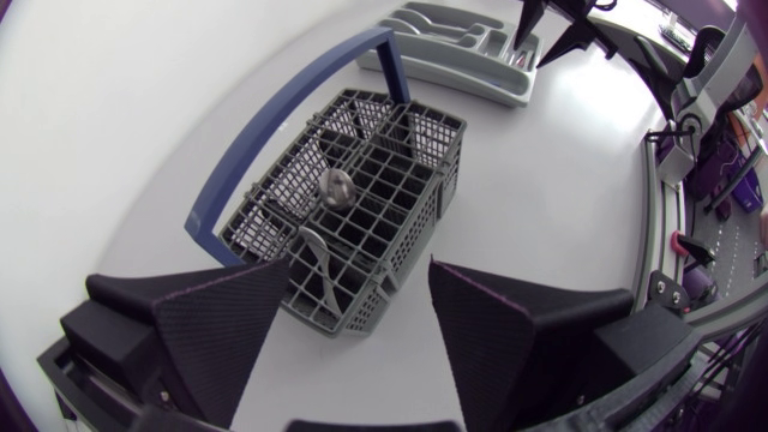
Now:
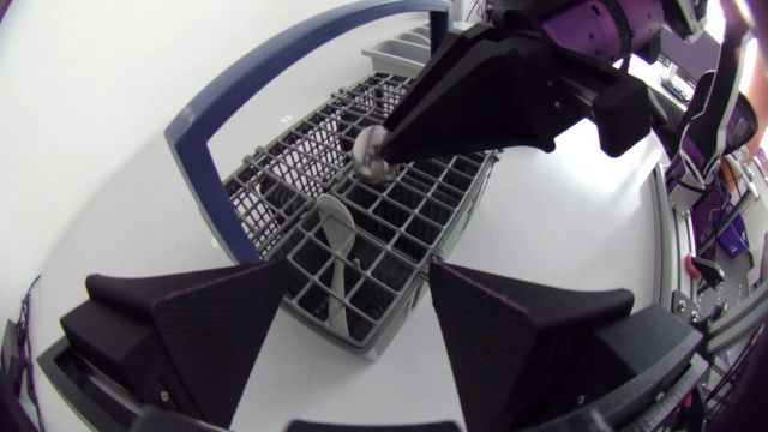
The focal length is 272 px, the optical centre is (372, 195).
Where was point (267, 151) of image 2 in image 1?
[260, 186]
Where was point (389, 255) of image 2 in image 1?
[349, 267]
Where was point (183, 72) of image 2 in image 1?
[179, 97]
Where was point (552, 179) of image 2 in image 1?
[531, 152]
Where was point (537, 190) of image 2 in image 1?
[514, 168]
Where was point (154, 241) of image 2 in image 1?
[186, 258]
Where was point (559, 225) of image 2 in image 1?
[536, 202]
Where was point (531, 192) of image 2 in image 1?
[508, 172]
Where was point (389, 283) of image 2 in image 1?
[352, 287]
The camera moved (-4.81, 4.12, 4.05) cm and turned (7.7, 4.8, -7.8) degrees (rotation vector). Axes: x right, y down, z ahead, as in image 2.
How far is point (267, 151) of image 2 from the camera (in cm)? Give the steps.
In image 1: (260, 186)
Lens distortion: too large to triangulate
Estimated depth: about 19.1 cm
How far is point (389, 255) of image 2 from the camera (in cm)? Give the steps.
In image 1: (349, 267)
Lens distortion: small
With the camera's turn undone = (349, 267) rotated by (-7.7, -4.8, 7.8) degrees = (312, 303)
Parallax in x = 312 - 389 = -77 px
Pixels from centre = 312 - 372 = -60 px
Depth = (focal length * move right - pixels from centre * move ahead) / parallax = (272 * (-4.81) - (-60) * 4.05) / (-77) = (-1308.32 - (-243)) / (-77) = -1065.32 / (-77) = 13.8 cm
